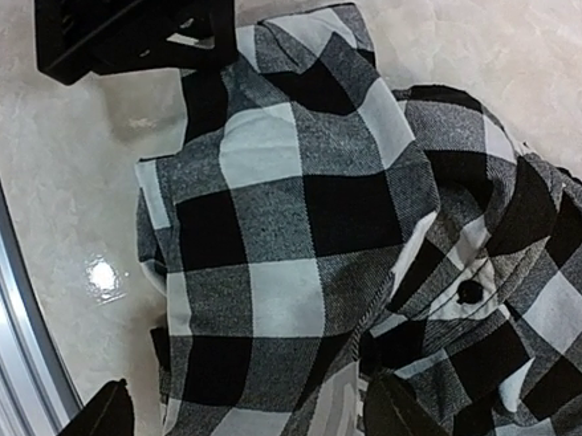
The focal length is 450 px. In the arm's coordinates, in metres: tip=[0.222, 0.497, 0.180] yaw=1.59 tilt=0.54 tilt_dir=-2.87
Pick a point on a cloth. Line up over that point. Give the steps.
Cloth: pixel (337, 225)
Where the gripper would land: (281, 308)
Offset right in the image ≈ 0.025 m
Offset up in the image ≈ 0.038 m
Image right, in the arm's axes = (cos(yaw), sin(yaw)) = (cos(1.59), sin(1.59)) = (-0.019, 1.000)
Image up, in the arm's axes = (-sin(yaw), cos(yaw)) = (-1.000, -0.019)
Move = offset right × image right + offset up × image up = 0.025 × (-0.019, 1.000) + 0.038 × (-1.000, -0.019) = (-0.038, 0.024) m
New position = tip + move = (0.222, 0.497) + (-0.038, 0.024) = (0.184, 0.521) m
Length of the move = √((-0.038)² + 0.024²) = 0.045 m
Lined up to begin with (within 0.02 m)? 0.045 ≥ 0.02, so no
